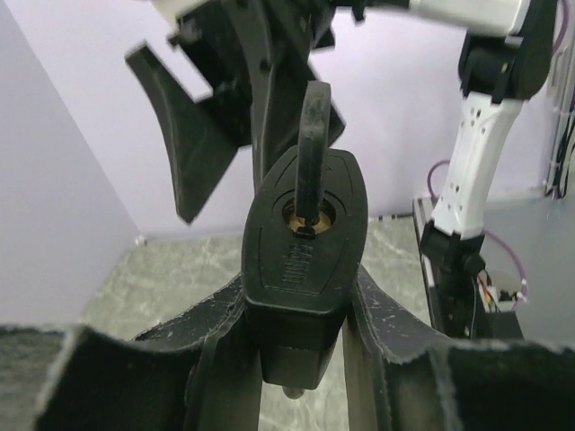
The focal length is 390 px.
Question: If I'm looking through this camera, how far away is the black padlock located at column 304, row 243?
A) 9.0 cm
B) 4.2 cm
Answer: A

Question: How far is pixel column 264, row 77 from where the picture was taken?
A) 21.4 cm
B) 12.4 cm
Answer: A

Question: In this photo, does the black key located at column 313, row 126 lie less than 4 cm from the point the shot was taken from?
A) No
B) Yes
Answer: A

